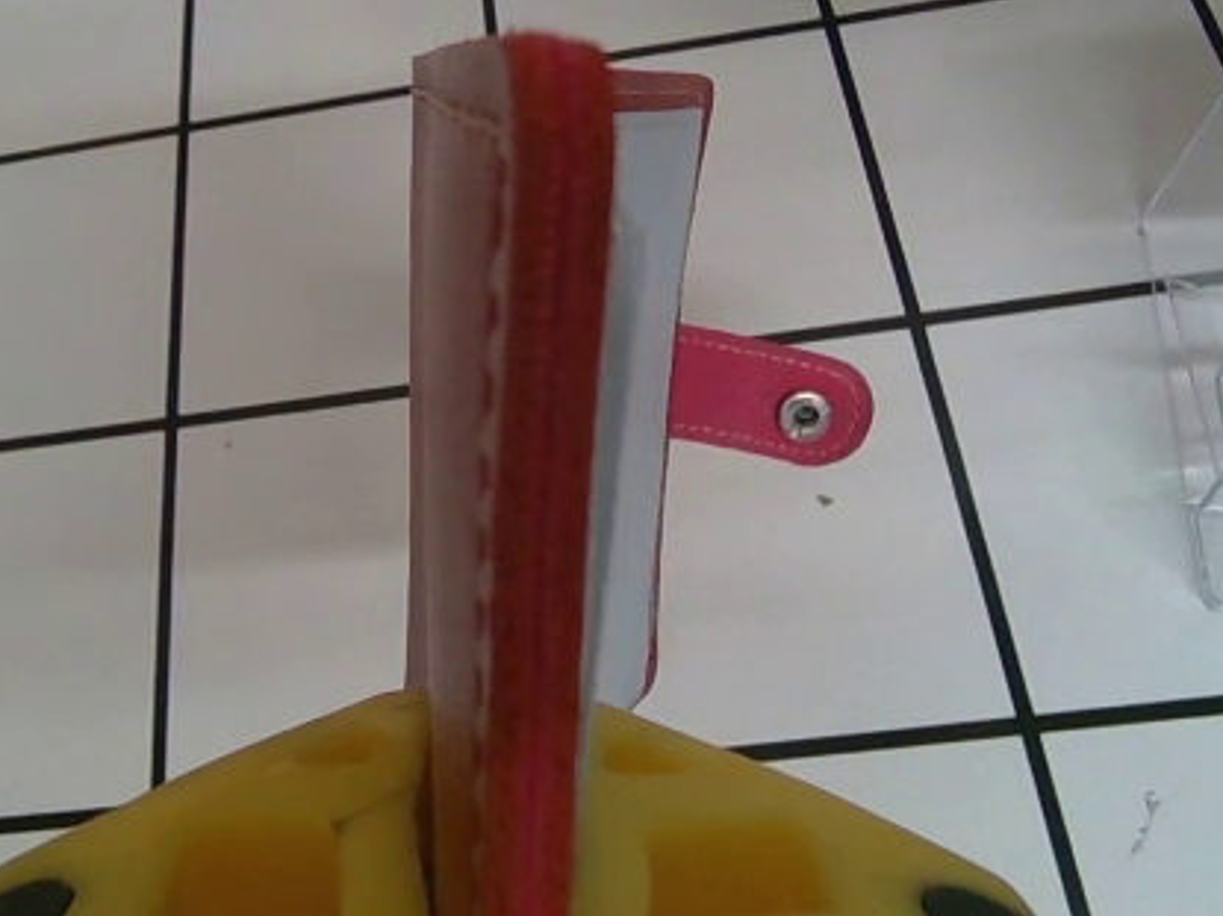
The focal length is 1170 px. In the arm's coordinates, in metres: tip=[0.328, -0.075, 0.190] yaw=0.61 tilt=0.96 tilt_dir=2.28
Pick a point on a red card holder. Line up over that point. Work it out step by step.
Red card holder: at (546, 360)
Where the gripper would land: (483, 760)
Gap right in the image: about 0.010 m
Gap up in the image: about 0.010 m
Image right, in the arm's axes = (cos(yaw), sin(yaw)) = (cos(0.61), sin(0.61)) = (0.820, 0.573)
Image up, in the arm's axes = (-sin(yaw), cos(yaw)) = (-0.573, 0.820)
Move = gap right * image right + gap up * image up = 0.010 * (0.820, 0.573) + 0.010 * (-0.573, 0.820) = (0.002, 0.014) m
Goal = tip + move = (0.328, -0.075) + (0.002, 0.014) = (0.330, -0.061) m
Length of the move = sqrt(0.002^2 + 0.014^2) = 0.014 m
Already lined up (within 0.02 m)? 0.014 < 0.02, so yes
